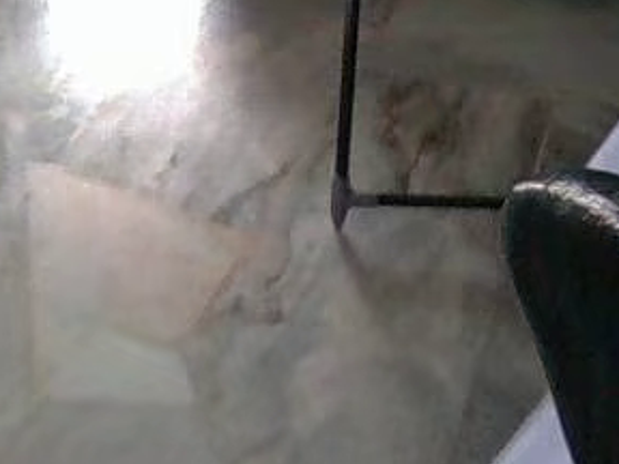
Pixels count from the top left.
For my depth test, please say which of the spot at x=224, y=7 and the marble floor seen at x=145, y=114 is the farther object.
The farther one is the spot at x=224, y=7.
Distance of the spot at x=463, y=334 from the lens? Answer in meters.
The spot at x=463, y=334 sits about 0.981 m away.
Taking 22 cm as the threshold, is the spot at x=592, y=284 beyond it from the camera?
No
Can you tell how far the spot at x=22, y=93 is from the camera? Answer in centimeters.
I'd say 119.8 cm.
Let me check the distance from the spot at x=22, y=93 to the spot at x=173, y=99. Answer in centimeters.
Estimated: 21.8 cm.
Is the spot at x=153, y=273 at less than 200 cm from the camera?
Yes
